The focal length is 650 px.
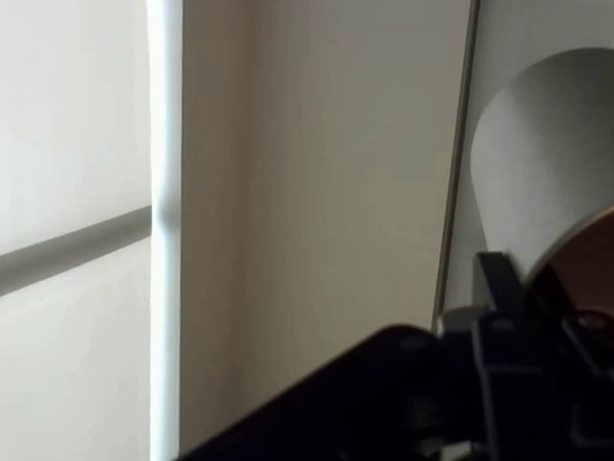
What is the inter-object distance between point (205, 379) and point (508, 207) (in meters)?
1.530

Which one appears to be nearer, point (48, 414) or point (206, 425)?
point (48, 414)

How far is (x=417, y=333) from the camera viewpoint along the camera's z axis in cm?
12.0

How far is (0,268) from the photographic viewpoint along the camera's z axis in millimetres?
1171

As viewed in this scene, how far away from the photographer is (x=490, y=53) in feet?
4.226

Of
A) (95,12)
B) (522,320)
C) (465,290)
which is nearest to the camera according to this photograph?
(522,320)

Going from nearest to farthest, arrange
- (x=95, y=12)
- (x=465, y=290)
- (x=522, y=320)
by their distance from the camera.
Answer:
(x=522, y=320), (x=95, y=12), (x=465, y=290)

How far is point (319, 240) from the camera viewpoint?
1.551m

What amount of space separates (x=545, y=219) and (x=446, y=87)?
1.253m

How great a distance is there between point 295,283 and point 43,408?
1.927ft

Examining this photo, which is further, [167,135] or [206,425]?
[206,425]

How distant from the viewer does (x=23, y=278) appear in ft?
3.956

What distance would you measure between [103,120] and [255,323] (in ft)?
2.121

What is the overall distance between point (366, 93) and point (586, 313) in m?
1.334

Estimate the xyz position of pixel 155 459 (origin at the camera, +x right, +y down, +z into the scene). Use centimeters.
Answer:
(-34.4, 53.1, 159.6)

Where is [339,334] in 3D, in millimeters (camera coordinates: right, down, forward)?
(81, 250, 1579)

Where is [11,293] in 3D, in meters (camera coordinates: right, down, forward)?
(-0.492, 0.105, 1.188)

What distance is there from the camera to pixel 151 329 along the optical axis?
59.46 inches

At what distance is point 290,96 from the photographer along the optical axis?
149.6cm

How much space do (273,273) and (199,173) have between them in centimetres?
32.7

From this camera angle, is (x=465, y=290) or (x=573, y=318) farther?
(x=465, y=290)

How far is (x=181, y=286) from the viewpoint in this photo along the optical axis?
147.1cm

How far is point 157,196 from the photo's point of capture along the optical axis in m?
1.430
